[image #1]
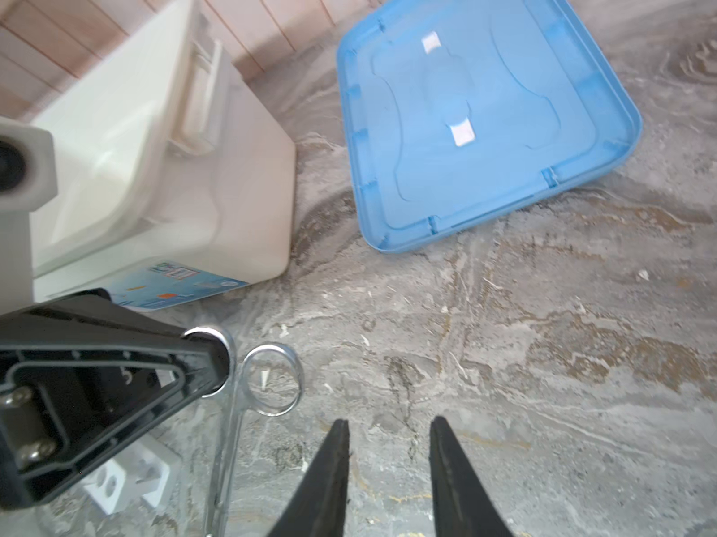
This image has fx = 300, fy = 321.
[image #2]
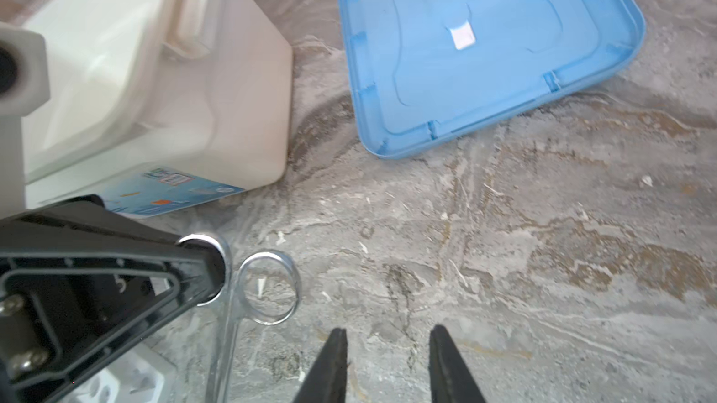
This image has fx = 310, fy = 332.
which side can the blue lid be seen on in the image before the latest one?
right

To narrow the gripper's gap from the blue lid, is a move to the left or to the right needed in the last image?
right

